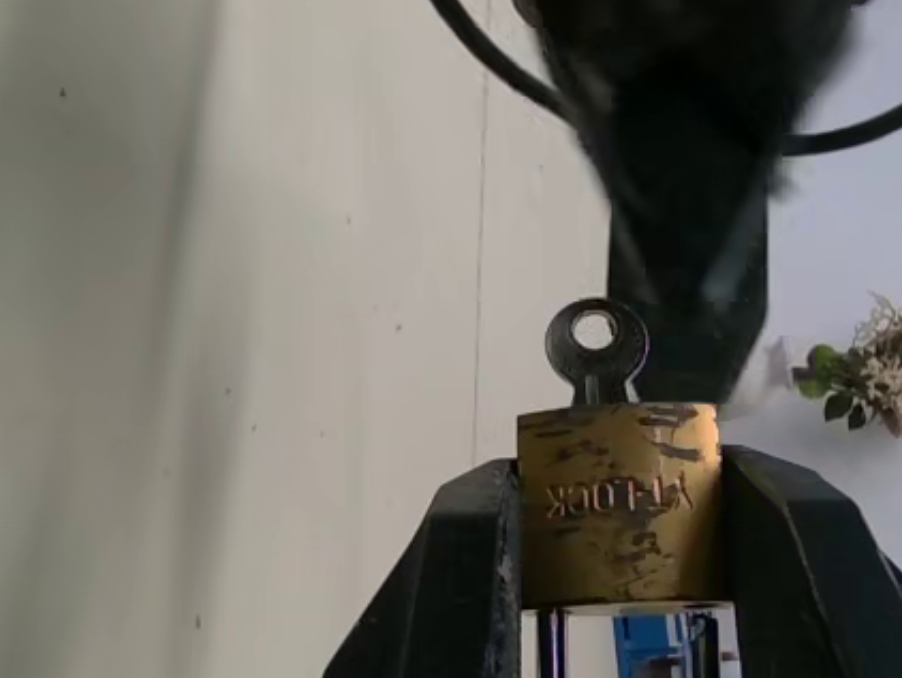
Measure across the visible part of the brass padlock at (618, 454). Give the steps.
Physical size ≈ 2.3 cm
Edge pixels: (518, 458), (719, 451)
Apparent size = √((719 - 518)² + (458 - 451)²) = 201 px
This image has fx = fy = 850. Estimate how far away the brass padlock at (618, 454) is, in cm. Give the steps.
Depth = focal length × physical size / apparent size = 850 × 2.3 / 201 = 9.7 cm
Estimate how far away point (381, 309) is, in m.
0.34
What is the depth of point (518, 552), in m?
0.09
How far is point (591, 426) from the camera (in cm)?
9.5
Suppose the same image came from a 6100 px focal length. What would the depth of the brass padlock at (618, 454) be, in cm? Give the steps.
Depth = focal length × physical size / apparent size = 6100 × 2.3 / 201 = 69.8 cm
